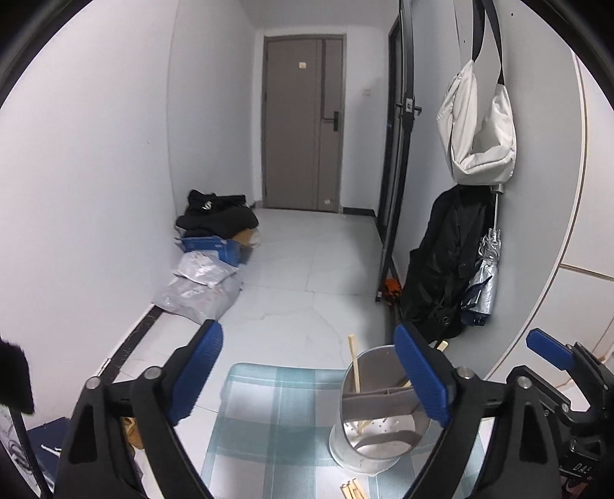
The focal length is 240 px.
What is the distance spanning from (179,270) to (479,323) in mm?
1320

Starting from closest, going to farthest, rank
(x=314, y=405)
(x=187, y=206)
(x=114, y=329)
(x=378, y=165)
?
(x=314, y=405) → (x=114, y=329) → (x=187, y=206) → (x=378, y=165)

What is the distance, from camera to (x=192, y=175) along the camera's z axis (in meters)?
1.284

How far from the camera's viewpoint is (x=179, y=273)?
1.160 meters

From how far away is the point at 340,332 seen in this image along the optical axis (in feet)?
3.451

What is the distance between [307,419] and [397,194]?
0.898 m

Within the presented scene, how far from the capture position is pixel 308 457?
0.852 feet

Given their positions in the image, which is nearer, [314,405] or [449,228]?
[314,405]

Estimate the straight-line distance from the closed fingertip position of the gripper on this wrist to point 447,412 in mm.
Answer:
89

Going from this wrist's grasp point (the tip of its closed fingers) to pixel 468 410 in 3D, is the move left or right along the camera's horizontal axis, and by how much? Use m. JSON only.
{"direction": "right", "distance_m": 0.049}

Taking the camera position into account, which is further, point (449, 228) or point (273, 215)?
point (273, 215)

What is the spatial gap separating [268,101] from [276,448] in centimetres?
265.5

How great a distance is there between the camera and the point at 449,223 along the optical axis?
0.460 meters

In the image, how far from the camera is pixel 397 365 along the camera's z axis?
0.804 ft

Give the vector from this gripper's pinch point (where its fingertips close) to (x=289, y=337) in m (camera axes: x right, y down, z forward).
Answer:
(-0.075, 0.300, 0.889)

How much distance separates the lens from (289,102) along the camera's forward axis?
79.60 inches

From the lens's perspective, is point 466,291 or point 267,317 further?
point 267,317

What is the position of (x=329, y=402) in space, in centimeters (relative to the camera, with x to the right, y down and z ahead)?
(3.9, 23.5, 35.0)

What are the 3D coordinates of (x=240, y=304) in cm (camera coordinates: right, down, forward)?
(-34.9, 21.9, 119.5)

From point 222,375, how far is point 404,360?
0.904 meters

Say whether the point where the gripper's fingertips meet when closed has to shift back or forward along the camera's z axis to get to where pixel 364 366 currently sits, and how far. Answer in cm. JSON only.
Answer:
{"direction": "forward", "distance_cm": 10.9}

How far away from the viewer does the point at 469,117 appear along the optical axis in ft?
1.144

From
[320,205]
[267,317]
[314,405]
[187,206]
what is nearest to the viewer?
[314,405]

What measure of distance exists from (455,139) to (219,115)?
1677mm

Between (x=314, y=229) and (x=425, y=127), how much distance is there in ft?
4.617

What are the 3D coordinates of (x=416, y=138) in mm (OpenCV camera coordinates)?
(516, -582, 914)

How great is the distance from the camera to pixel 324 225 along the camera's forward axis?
2.222 m
